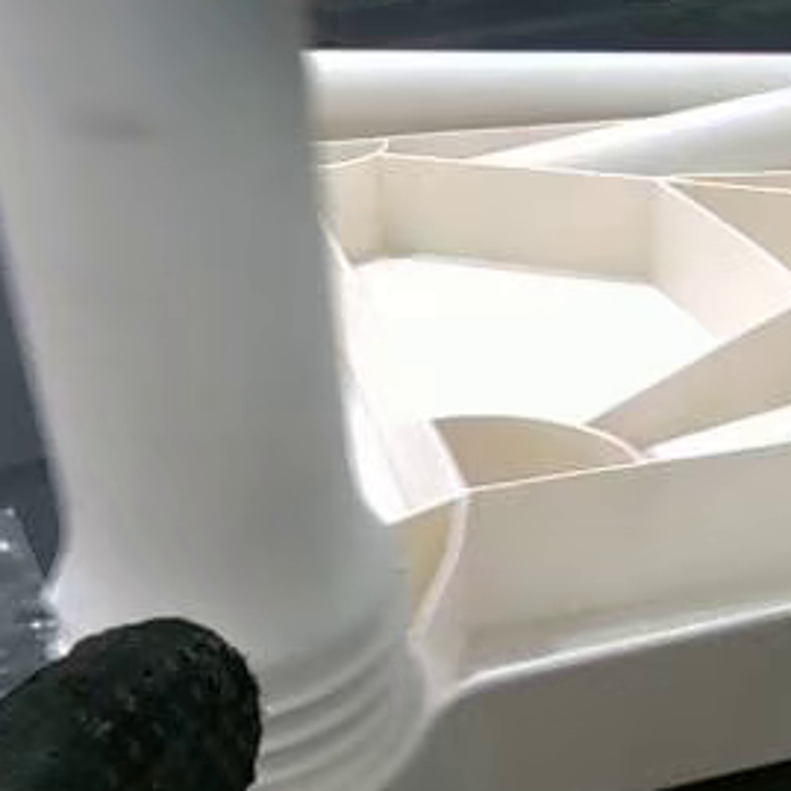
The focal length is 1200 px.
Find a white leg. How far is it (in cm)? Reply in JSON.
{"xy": [127, 36], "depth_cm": 11.4}
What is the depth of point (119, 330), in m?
0.128
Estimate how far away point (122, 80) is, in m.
0.115
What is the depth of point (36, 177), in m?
0.121
